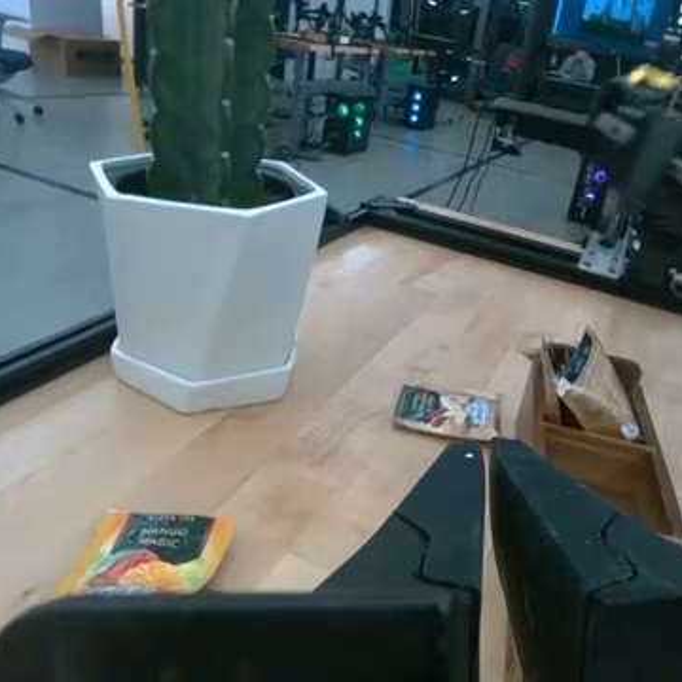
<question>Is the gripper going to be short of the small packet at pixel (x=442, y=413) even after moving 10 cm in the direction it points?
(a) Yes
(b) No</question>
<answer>(a) Yes</answer>
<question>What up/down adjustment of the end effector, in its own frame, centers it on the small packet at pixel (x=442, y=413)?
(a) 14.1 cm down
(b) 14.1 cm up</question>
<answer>(a) 14.1 cm down</answer>
